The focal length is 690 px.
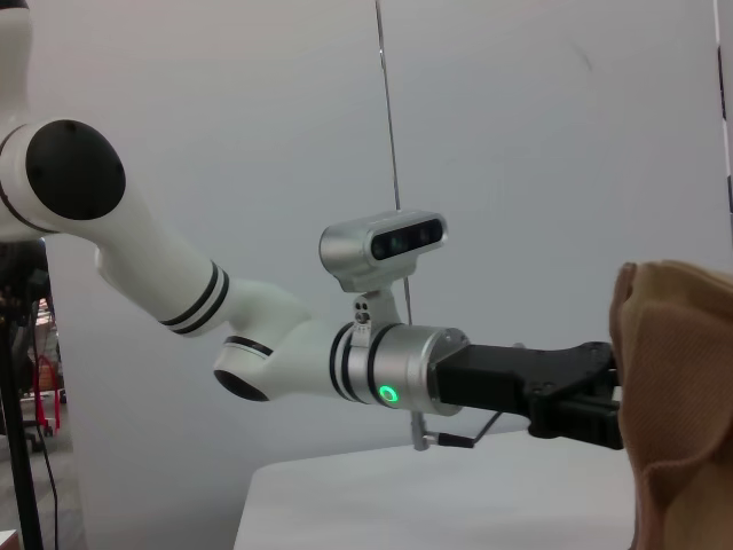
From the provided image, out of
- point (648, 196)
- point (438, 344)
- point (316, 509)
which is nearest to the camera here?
point (438, 344)

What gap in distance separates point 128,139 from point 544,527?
57.2cm

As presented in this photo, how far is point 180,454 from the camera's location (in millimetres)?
782

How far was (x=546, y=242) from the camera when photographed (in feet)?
2.67

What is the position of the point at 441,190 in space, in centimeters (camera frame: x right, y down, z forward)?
(7.7, -9.9, 79.7)

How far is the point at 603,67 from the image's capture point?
2.643 ft

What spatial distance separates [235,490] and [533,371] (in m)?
0.48

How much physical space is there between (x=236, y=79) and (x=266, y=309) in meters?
0.33

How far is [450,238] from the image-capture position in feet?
2.63

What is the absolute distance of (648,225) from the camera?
82.5 cm

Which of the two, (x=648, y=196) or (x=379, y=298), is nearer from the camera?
(x=379, y=298)

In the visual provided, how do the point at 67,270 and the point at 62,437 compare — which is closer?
the point at 67,270

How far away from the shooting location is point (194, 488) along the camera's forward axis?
78.7 cm

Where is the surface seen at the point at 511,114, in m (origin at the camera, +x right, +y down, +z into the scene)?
(0.157, -0.187, 0.799)

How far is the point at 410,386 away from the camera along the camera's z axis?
1.541 ft

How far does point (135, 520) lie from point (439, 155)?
1.756 feet

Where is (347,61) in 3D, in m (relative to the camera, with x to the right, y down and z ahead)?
(-0.030, -0.240, 0.775)

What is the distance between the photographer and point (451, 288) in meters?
0.81

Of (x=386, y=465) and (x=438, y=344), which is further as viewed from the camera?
(x=386, y=465)

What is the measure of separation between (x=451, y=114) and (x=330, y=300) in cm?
25.4

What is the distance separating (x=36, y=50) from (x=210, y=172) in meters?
0.22

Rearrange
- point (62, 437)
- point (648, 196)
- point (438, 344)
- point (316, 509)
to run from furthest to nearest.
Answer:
point (62, 437), point (648, 196), point (316, 509), point (438, 344)

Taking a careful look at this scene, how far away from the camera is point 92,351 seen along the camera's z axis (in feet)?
2.50
